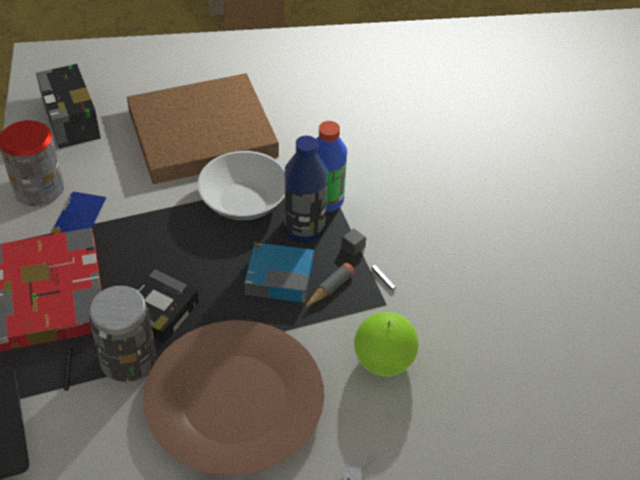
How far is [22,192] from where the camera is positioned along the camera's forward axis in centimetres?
139.4

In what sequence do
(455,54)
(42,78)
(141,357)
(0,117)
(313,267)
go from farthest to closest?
(0,117), (455,54), (42,78), (313,267), (141,357)

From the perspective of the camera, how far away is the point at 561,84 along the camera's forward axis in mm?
1638

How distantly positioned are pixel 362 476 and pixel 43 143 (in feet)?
2.092

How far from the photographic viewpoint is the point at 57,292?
1.281m

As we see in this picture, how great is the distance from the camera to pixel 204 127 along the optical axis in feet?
4.905

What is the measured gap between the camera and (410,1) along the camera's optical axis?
334.3cm

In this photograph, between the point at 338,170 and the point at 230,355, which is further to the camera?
the point at 338,170

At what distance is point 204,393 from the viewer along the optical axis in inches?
47.65

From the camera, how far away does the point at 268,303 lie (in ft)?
4.303

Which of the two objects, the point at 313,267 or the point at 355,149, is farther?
the point at 355,149

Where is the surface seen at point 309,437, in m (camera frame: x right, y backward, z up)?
(-0.013, -1.160, -0.238)

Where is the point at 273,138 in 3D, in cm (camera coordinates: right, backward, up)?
(-7.2, -148.3, 15.6)

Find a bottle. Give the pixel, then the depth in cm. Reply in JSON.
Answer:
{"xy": [305, 192], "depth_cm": 130.6}

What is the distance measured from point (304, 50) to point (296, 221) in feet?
1.463

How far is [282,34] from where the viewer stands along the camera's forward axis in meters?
1.708

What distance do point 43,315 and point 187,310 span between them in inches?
7.32

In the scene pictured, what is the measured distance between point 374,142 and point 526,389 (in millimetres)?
489
